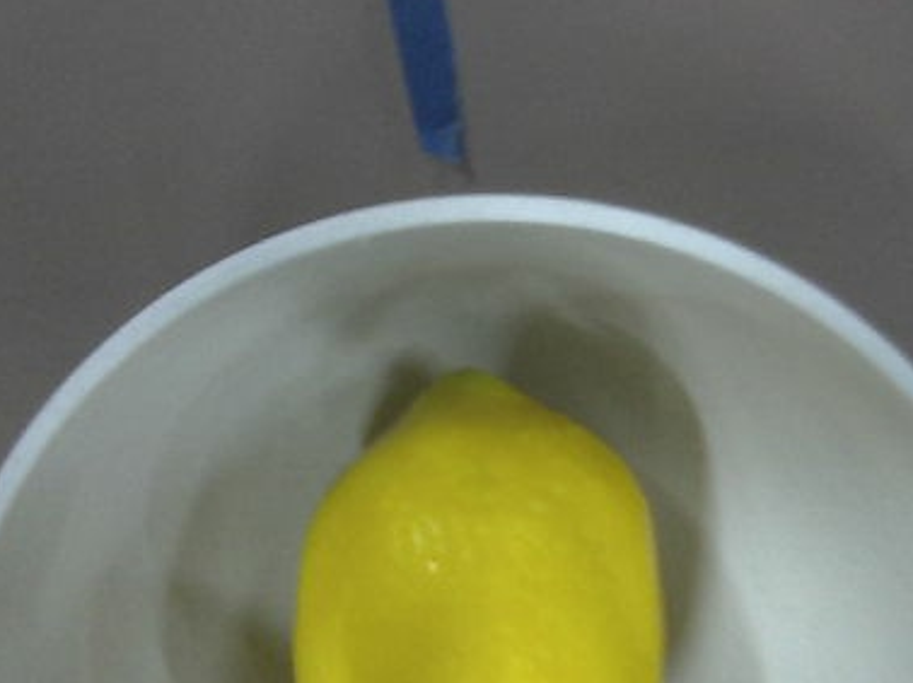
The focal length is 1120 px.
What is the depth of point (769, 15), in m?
0.201
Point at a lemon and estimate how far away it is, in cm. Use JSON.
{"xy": [479, 633], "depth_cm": 15.7}
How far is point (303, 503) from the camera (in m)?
0.206
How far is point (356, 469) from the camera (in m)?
0.172
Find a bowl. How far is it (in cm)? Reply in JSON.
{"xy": [861, 674], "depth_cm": 19.5}
